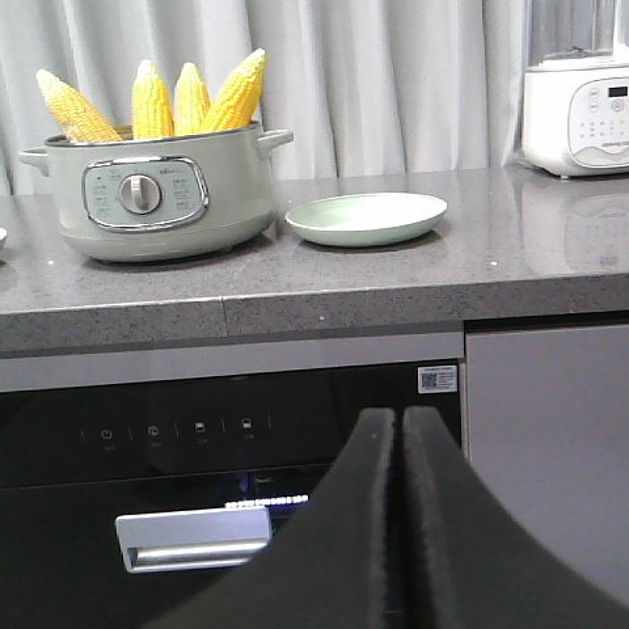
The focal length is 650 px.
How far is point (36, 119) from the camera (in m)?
1.163
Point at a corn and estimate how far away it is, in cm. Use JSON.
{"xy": [151, 101], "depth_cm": 81.7}
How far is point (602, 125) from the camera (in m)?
0.989
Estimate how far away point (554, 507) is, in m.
0.720
